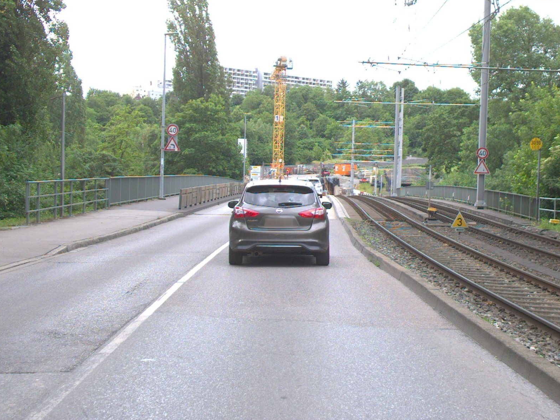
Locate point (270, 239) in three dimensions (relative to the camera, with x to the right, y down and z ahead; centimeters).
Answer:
(-16, 49, 2017)

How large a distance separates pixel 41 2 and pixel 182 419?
127 feet

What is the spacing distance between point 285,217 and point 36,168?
71.9 ft

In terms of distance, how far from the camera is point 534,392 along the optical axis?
8.78 meters

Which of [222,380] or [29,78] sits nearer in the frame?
[222,380]

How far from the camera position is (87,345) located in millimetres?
11361

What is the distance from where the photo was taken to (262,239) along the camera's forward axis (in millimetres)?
20178

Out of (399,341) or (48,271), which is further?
(48,271)

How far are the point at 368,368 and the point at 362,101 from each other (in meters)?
52.4

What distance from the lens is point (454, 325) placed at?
12785 mm

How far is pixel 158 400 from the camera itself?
8.60 m

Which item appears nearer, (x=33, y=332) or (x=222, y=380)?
(x=222, y=380)

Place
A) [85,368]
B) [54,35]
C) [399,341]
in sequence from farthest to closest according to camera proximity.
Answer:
[54,35] > [399,341] > [85,368]

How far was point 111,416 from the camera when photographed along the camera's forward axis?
805 cm

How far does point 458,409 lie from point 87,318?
6.20 m

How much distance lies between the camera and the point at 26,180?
39111mm

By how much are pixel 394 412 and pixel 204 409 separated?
1.29 m

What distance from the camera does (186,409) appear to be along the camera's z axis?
825cm

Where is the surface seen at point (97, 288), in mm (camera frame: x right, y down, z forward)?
(-2499, 1068, 16709)

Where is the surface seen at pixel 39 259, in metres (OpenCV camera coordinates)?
(-4.31, 0.89, 21.88)

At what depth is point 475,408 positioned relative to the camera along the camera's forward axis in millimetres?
8256

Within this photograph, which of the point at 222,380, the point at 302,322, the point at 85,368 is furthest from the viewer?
the point at 302,322

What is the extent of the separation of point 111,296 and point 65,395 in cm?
698
